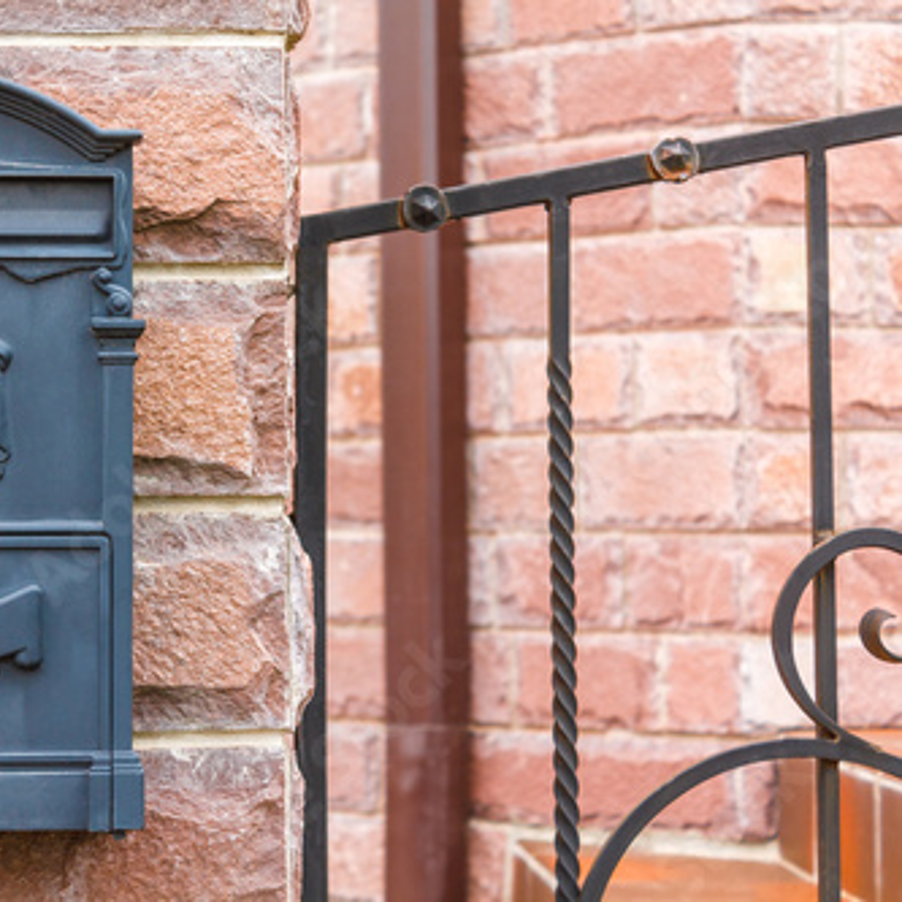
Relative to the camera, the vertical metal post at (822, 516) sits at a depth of 117 centimetres.
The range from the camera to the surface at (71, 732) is 112 centimetres.
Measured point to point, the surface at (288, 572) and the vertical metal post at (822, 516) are 30 centimetres apart.
